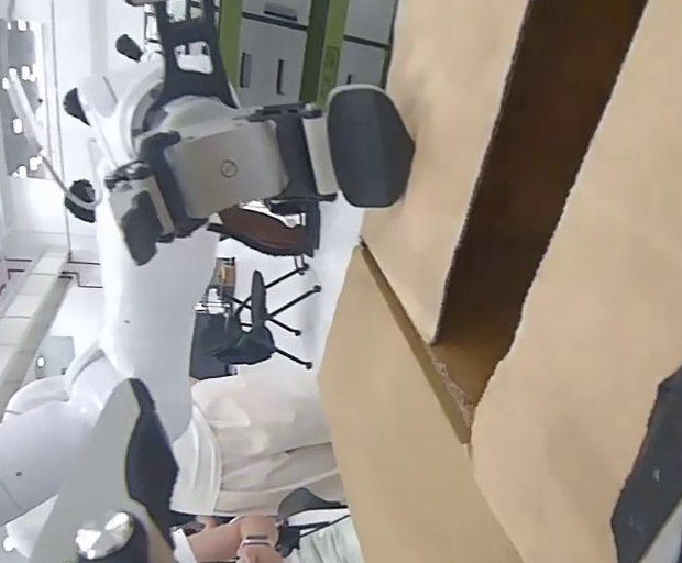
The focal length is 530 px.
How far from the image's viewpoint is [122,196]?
244 mm

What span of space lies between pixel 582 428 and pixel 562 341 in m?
0.025

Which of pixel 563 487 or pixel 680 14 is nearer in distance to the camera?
pixel 680 14

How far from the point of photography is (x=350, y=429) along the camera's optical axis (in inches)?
12.99

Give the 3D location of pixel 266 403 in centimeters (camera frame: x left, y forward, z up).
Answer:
(20.3, 137.0, -31.7)

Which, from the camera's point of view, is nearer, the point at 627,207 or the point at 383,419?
the point at 627,207

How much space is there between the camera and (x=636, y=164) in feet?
0.384

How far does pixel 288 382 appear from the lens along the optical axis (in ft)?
4.731

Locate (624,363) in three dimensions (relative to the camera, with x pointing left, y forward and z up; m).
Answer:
(-0.069, 0.120, -0.020)

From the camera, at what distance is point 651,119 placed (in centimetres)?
11.3

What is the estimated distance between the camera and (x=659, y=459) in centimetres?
7.9

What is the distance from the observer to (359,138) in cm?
26.2

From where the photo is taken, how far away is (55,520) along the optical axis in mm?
87

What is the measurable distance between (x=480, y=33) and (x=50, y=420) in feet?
1.796

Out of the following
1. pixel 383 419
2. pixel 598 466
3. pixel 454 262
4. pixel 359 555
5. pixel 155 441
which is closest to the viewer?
pixel 155 441

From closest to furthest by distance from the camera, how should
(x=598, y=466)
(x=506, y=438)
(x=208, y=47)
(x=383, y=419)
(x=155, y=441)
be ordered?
(x=155, y=441) < (x=598, y=466) < (x=506, y=438) < (x=383, y=419) < (x=208, y=47)

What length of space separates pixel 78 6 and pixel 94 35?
30.7 cm

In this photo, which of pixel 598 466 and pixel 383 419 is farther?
pixel 383 419

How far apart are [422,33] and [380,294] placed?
5.29 inches

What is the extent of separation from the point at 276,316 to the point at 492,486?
3765 mm

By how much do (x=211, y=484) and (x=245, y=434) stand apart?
0.141 m

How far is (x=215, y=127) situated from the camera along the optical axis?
0.940ft

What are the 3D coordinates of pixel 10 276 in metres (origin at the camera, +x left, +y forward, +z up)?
(3.613, 6.228, 0.023)
